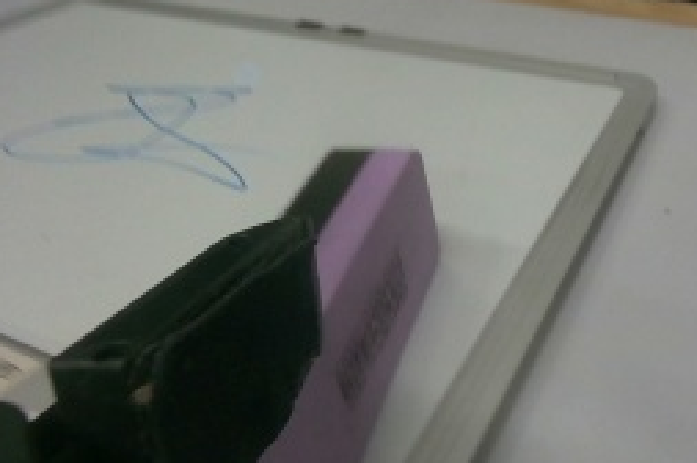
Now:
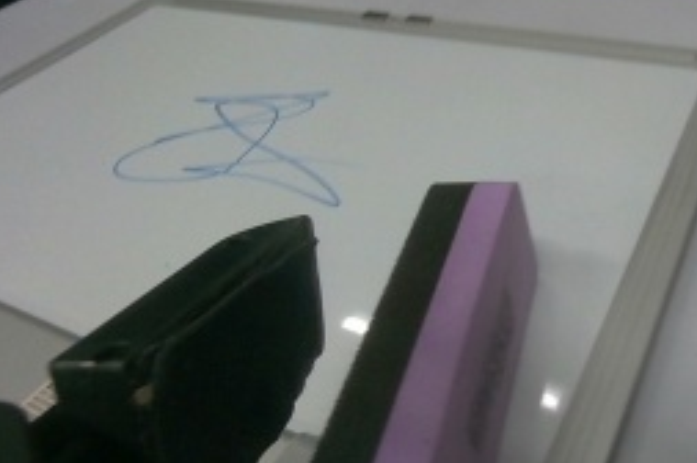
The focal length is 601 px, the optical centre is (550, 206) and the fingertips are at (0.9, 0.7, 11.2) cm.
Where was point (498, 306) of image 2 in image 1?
[387, 264]
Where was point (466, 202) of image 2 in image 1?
[362, 166]
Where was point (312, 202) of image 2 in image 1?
[218, 186]
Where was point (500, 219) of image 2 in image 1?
[395, 180]
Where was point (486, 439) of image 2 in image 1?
[363, 389]
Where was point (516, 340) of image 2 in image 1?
[409, 308]
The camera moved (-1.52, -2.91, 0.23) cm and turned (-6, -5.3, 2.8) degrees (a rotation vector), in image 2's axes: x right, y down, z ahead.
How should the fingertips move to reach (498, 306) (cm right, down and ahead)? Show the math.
Match in image 1: (387, 264)
Lens distortion: small
With the camera's turn undone = (387, 264) rotated by (6, 5.3, -2.8) degrees = (447, 207)
Shift in y = 207 - 306 = -99 px
Pixels from centre = 207 - 206 = 1 px
Depth = (focal length * move down - pixels from centre * move ahead) / shift = (601 * (-2.91) - 1 * 0.23) / (-99) = (-1748.91 - 0.23) / (-99) = -1749.14 / (-99) = 17.7 cm
Right of the camera = (x - centre x) * depth / focal length = (498 - 550) * 17.7 / 601 = -1.5 cm
Down from the camera = (y - centre y) * depth / focal length = (306 - 206) * 17.7 / 601 = 2.9 cm
Offset = (right, down, depth) - fingertips = (-1.5, 2.9, 17.7) - (0.9, 0.7, 11.2) = (-2.4, 2.2, 6.5) cm
Is that point where the fingertips would close? no
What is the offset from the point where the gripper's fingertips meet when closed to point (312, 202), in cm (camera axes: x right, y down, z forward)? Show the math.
Match in image 1: (218, 186)
Lens distortion: small
With the camera's turn undone = (218, 186) rotated by (6, 5.3, -2.8) degrees = (283, 139)
Shift in y = 139 - 202 = -63 px
Pixels from centre = 139 - 206 = -67 px
Depth = (focal length * move down - pixels from centre * move ahead) / shift = (601 * (-2.91) - (-67) * 0.23) / (-63) = (-1748.91 - (-15.41)) / (-63) = -1733.5 / (-63) = 27.5 cm
Right of the camera = (x - centre x) * depth / focal length = (312 - 550) * 27.5 / 601 = -10.9 cm
Down from the camera = (y - centre y) * depth / focal length = (202 - 206) * 27.5 / 601 = -0.2 cm
Offset = (right, down, depth) - fingertips = (-10.9, -0.2, 27.5) - (0.9, 0.7, 11.2) = (-11.8, -0.9, 16.3) cm
Is that point where the fingertips would close? no
